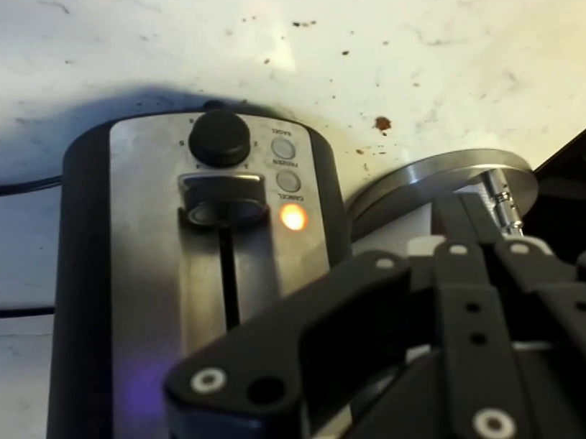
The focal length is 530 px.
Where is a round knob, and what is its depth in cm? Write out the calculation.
Pixel: (218, 139)
Endpoints: (188, 138), (249, 138)
Span in the image = 249 − 188 = 61 px
Actual span ≈ 2.8 cm
Distance from the camera = focal length × actual span ÷ span in the image = 530 × 2.8 ÷ 61 = 24.3 cm
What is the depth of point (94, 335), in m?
0.213
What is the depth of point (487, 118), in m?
0.368
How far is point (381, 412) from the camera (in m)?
0.083
